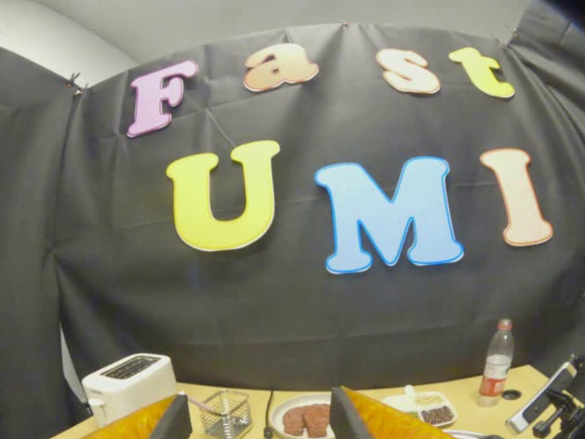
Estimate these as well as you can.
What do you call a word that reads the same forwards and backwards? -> A word that reads the same in both directions is called a palindrome.
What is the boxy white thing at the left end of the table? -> It's a toaster.
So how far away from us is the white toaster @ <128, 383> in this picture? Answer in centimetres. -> The camera is 44.8 cm from the white toaster @ <128, 383>.
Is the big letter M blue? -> Yes, it's blue.
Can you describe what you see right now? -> I see a light-coloured table holding several kitchen items in front of a black cloth backdrop with large, colourful letters on it, and my gripper is at the bottom of the view.
